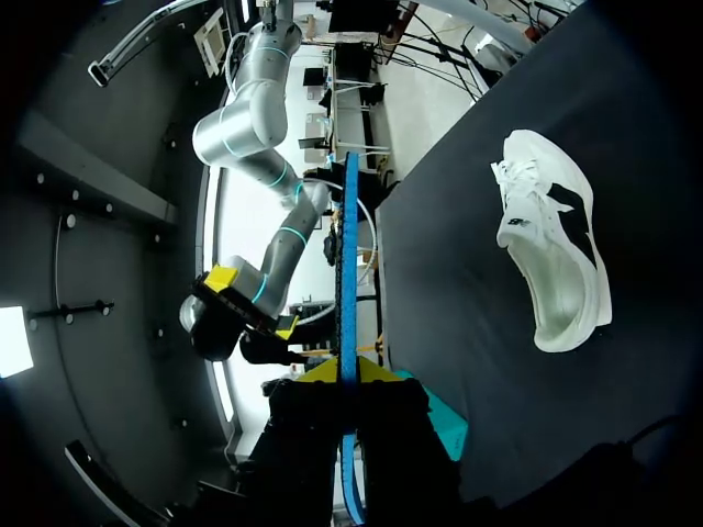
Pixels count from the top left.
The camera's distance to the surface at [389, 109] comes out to 2.61 m.
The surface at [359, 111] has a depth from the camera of 3.52 m.
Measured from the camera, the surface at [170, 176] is 2.44 m away.
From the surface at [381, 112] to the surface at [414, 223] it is 3.16 m.
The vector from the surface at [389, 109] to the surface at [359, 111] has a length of 1.19 m.
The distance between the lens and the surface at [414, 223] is 0.69 m.
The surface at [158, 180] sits 2.23 m from the camera.
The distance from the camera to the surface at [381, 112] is 2.91 m.
